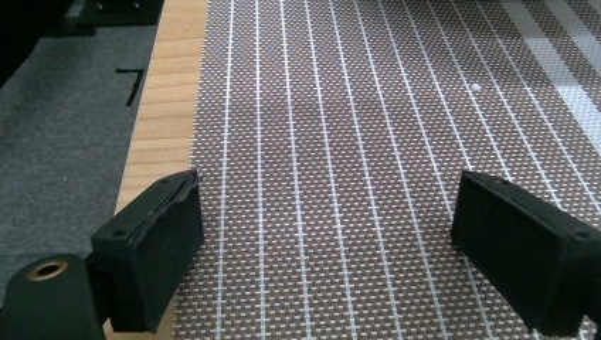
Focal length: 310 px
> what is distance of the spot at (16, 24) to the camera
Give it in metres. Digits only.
0.823
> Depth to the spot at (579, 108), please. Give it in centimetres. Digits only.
12.5
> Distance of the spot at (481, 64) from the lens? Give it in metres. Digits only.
0.137
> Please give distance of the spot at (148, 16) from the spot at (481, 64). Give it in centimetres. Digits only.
132.9
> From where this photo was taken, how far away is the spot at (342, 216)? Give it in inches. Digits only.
4.0
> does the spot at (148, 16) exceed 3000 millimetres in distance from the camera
no
